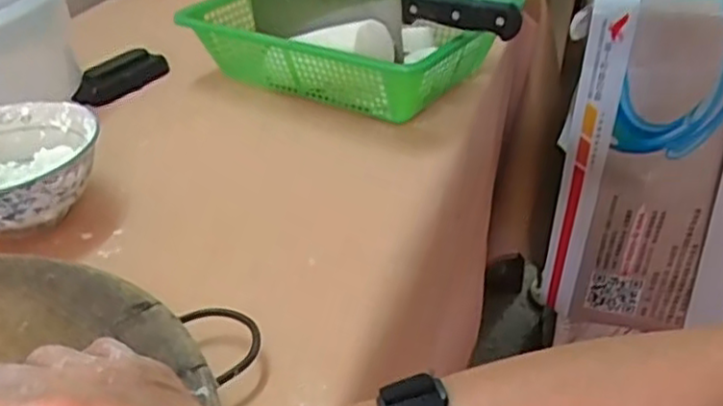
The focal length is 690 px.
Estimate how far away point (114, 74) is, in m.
0.745
